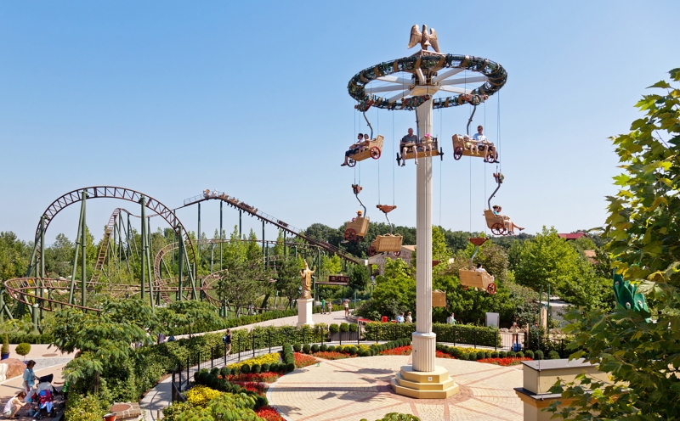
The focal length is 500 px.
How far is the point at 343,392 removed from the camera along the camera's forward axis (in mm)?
15883

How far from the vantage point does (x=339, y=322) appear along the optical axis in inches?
1299

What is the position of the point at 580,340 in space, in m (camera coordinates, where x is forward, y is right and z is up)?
(4.86, 2.34, -1.27)

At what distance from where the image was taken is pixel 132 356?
15.0 metres

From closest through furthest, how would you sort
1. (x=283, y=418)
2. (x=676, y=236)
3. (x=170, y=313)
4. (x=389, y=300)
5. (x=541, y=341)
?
(x=676, y=236), (x=283, y=418), (x=170, y=313), (x=541, y=341), (x=389, y=300)

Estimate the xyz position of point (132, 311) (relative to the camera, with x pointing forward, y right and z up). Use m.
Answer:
(15.35, -6.39, -3.12)

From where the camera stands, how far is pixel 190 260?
55188 millimetres

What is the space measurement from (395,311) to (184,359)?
16.0 meters

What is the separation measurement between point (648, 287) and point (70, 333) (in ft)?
47.2

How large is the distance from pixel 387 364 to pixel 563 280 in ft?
68.9

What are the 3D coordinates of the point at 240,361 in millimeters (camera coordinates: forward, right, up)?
(20125, -4025, -6080)

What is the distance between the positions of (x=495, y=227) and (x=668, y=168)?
11.0 metres

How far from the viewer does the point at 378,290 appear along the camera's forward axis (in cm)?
3294

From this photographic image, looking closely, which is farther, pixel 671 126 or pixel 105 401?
pixel 105 401

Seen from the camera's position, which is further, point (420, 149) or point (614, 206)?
point (420, 149)

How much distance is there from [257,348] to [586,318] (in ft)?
65.1

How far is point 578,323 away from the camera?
5008 millimetres

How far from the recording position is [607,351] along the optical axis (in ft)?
15.9

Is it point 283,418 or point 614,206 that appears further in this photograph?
point 283,418

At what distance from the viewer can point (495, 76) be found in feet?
48.9

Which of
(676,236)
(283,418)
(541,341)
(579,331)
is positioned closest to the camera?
(676,236)

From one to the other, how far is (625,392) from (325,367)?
15.6 metres

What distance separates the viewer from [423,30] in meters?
15.3
